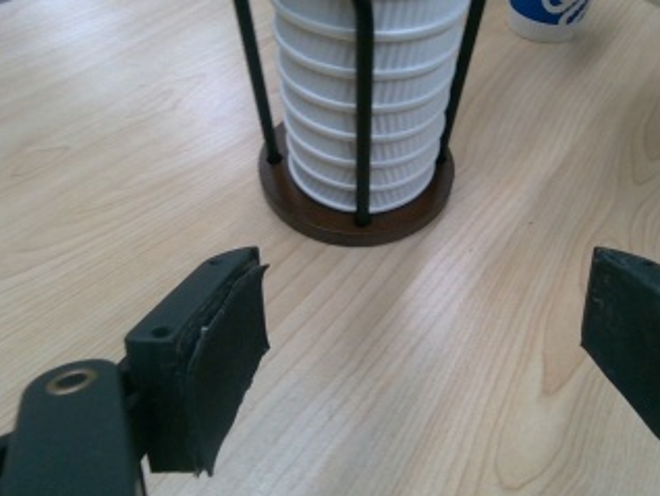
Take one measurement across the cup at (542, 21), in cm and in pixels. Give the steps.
Real span ~ 5.5 cm
Endpoints: (509, 21), (580, 21)
Apparent span = 580 - 509 = 71 px
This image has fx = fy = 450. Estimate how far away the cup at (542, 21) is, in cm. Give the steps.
Distance = focal length * real span / apparent span = 450 * 5.5 / 71 = 34.9 cm
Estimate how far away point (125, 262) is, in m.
0.212
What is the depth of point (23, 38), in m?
0.322
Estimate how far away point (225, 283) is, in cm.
8.2
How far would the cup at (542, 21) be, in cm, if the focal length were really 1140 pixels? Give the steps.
Distance = focal length * real span / apparent span = 1140 * 5.5 / 71 = 88.3 cm
